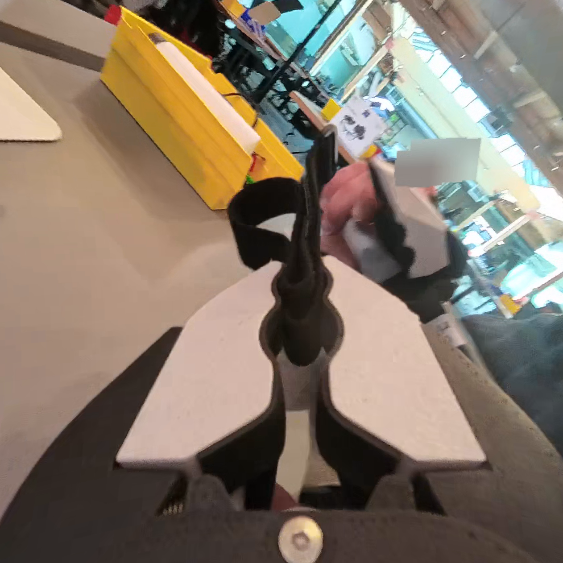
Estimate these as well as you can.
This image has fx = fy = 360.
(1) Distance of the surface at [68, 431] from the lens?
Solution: 7.0 centimetres.
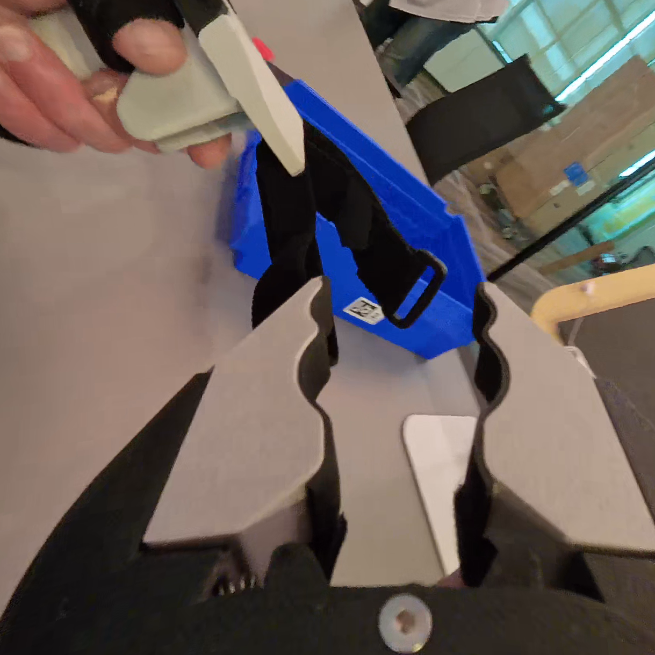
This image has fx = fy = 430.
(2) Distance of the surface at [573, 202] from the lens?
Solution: 354.8 centimetres.
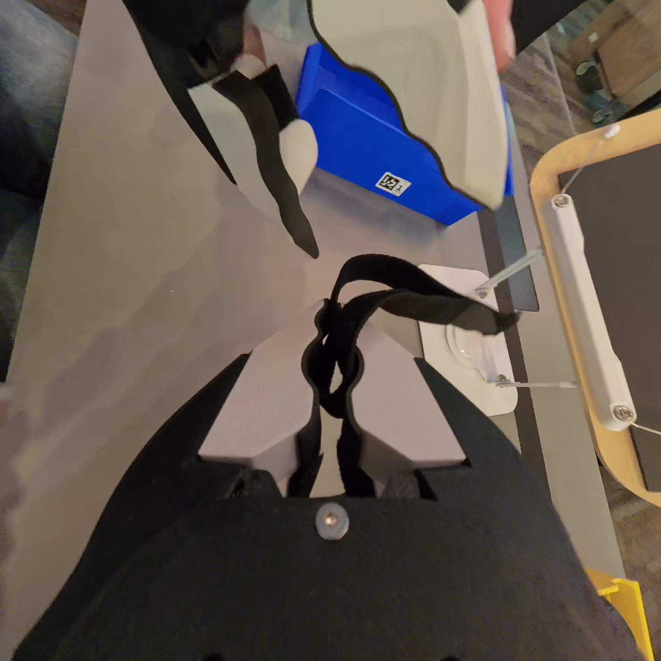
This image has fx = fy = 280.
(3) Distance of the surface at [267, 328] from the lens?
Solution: 30.4 centimetres.
